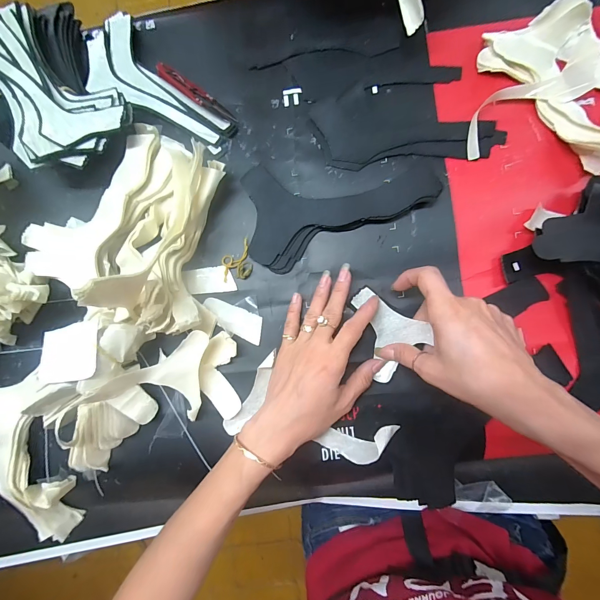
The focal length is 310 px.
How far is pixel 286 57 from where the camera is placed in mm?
339

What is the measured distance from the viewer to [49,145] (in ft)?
0.950

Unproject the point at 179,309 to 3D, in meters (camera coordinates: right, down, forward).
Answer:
(-0.111, 0.009, 0.287)

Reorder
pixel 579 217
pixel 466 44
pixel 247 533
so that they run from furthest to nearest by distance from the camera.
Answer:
pixel 247 533
pixel 466 44
pixel 579 217

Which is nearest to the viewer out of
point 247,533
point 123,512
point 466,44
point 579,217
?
point 579,217

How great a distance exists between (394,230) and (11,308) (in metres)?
0.375

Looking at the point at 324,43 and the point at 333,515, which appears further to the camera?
the point at 333,515

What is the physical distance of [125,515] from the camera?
36.8 cm

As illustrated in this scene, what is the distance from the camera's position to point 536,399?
205mm

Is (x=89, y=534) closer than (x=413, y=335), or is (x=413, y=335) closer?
(x=413, y=335)

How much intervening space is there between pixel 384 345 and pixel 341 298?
6.6cm

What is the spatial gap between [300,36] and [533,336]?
0.397 meters

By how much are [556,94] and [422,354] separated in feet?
0.973

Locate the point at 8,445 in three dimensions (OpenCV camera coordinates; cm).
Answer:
(-28.8, 14.4, 30.7)

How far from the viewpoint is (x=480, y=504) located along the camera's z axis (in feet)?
1.201

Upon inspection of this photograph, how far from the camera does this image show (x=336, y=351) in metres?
0.273

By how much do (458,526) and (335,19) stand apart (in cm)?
57.1

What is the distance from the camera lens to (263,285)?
325 mm

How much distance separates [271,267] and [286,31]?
0.857ft

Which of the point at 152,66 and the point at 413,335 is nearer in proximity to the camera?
the point at 413,335

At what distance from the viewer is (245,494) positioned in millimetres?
265

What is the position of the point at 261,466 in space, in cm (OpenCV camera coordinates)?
(-3.3, 14.2, 26.5)

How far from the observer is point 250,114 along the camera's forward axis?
33.7 centimetres
